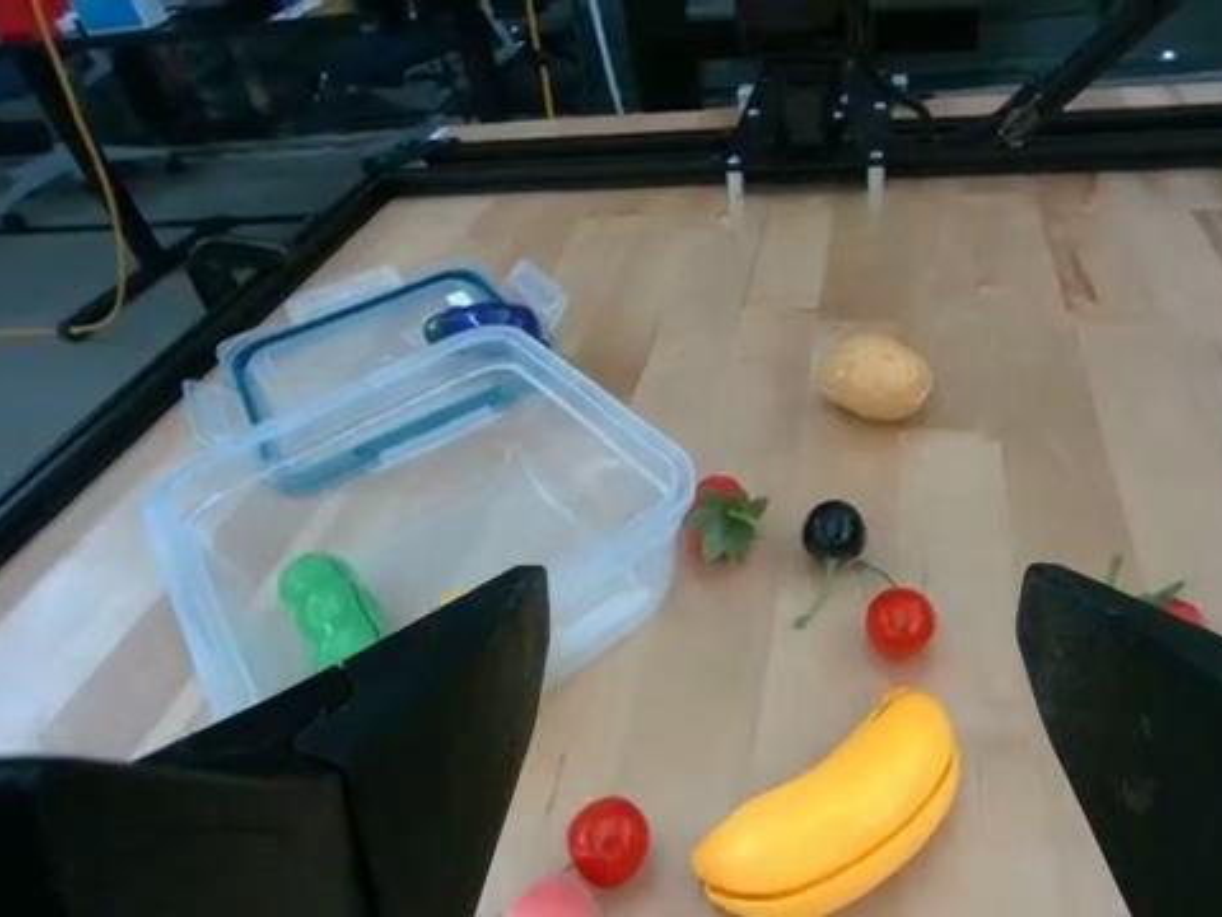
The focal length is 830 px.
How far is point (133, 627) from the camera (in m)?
0.356
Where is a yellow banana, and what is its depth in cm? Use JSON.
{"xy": [818, 839], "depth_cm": 22.8}
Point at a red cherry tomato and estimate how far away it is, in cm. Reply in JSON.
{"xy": [609, 836], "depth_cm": 24.4}
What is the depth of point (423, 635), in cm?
8.4
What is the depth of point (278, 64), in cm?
320.3
